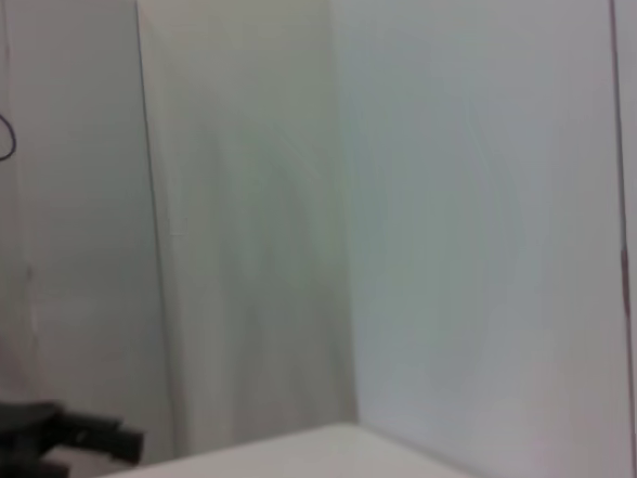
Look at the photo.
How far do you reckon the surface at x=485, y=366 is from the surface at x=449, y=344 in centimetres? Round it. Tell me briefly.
Around 5 centimetres, point to point.
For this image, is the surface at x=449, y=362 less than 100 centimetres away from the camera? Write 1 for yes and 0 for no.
1
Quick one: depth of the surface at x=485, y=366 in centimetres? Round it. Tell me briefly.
56 centimetres.
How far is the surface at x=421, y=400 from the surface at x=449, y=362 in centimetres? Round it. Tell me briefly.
My estimate is 6 centimetres.
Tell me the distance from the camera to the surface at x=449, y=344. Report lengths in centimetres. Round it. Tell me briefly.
The surface at x=449, y=344 sits about 61 centimetres away.
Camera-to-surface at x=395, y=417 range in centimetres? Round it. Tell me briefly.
Depth: 69 centimetres.
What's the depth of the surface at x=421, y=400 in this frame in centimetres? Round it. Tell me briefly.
Its depth is about 65 centimetres.
